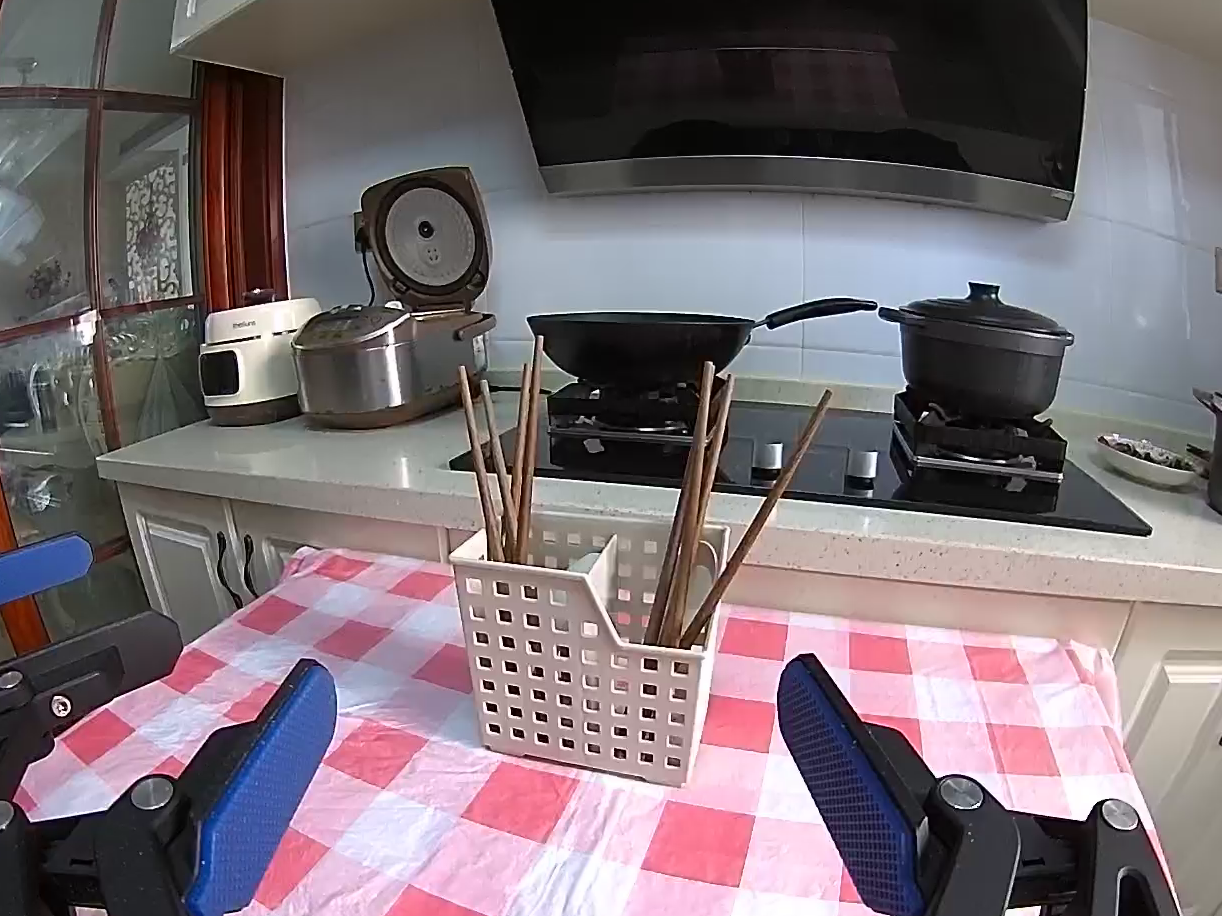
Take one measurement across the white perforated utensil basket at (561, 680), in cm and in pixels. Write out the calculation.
Actual size ≈ 16.1 cm
Edges: (573, 763), (590, 516)
Size in the image = √((590 - 573)² + (763 - 516)²) = 248 px
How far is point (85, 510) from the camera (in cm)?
109.9
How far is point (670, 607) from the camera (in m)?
0.36
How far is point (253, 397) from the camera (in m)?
1.02
